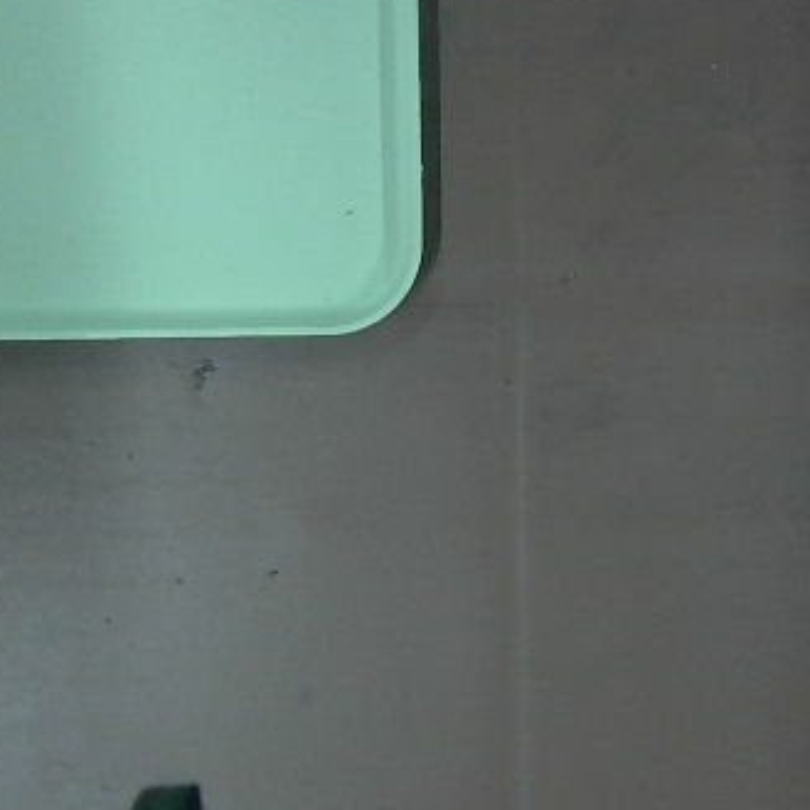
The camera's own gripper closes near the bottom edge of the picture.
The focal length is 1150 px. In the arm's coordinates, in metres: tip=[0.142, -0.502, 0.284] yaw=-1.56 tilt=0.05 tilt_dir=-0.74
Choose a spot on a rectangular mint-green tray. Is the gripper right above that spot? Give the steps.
Rectangular mint-green tray: at (25, 70)
Going straight down, the gripper lands at: (470, 489)
Gap right in the picture: about -0.158 m
Gap up in the picture: about 0.161 m
Picture right, in the arm's axes = (cos(yaw), sin(yaw)) = (cos(-1.56), sin(-1.56)) = (0.011, -1.000)
Picture up, in the arm's axes = (-sin(yaw), cos(yaw)) = (1.000, 0.011)
Move = gap right * picture right + gap up * picture up = -0.158 * (0.011, -1.000) + 0.161 * (1.000, 0.011) = (0.159, 0.160) m
Target = tip + move = (0.142, -0.502) + (0.159, 0.160) = (0.301, -0.342) m
Distance to move = sqrt(0.159^2 + 0.160^2) = 0.226 m
Lined up (within 0.02 m)? 0.226 >= 0.02, so no
